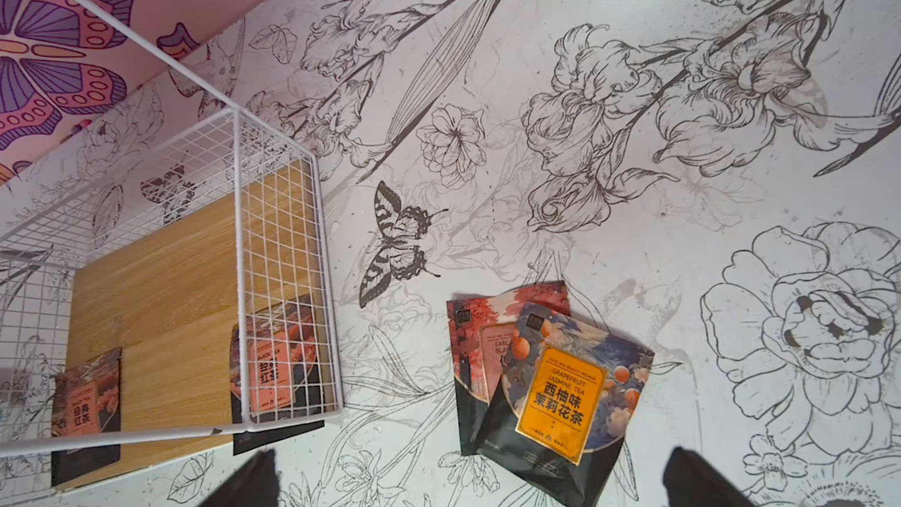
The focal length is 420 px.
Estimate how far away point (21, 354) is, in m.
0.448
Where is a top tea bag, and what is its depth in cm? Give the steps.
Position in the image: (562, 404)
Edge pixels: (499, 384), (624, 433)
Size in pixels = √((624 - 499)² + (433 - 384)²) = 134 px
True size ≈ 7.3 cm
Distance from the camera = focal length · true size / size in pixels = 420 · 7.3 / 134 = 22.9 cm
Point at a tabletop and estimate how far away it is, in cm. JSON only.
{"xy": [791, 163], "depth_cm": 23.7}
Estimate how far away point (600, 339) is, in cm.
24.6
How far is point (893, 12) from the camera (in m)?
0.235
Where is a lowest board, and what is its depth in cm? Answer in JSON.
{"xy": [174, 292], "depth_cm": 36.9}
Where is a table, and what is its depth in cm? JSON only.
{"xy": [725, 163], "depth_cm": 24.8}
